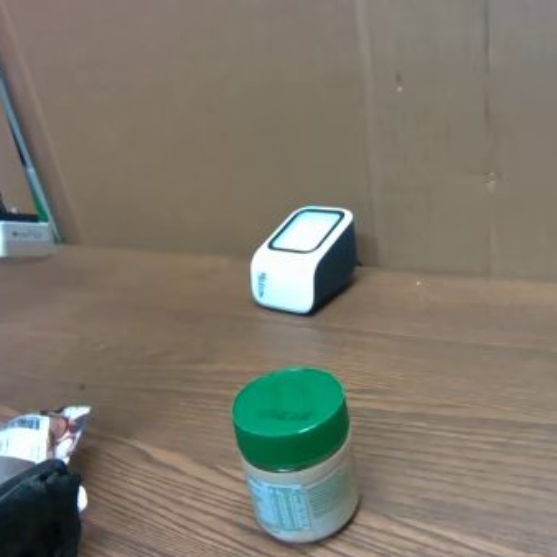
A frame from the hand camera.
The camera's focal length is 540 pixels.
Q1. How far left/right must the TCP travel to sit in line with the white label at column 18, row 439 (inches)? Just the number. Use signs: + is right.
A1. -8.8

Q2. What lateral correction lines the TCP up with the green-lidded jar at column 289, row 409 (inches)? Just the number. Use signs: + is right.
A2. -1.6

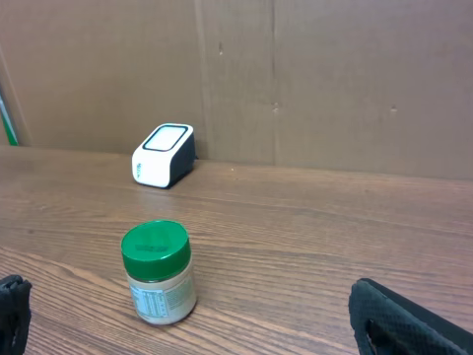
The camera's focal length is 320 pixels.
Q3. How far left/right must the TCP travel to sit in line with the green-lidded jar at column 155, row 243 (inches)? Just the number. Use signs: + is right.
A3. -1.6

